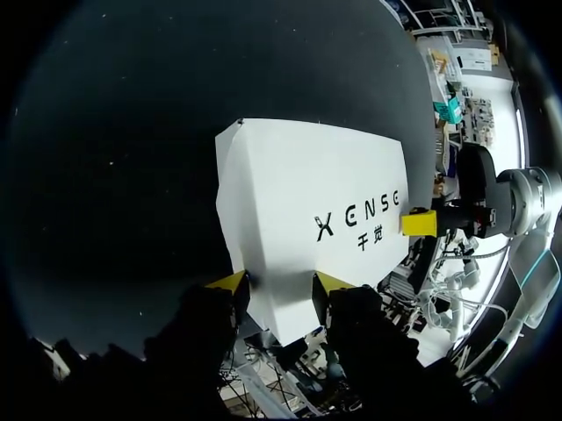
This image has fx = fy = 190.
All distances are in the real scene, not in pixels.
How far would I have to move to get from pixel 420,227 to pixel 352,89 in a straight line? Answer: 7.4 in
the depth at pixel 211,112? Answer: 4.2 in
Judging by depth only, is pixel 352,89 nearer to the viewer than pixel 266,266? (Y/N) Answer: N
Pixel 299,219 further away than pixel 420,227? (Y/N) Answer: N
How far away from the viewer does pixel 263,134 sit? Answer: 3.6 in
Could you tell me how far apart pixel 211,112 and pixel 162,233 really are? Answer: 3.5 in
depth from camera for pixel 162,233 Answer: 4.1 in
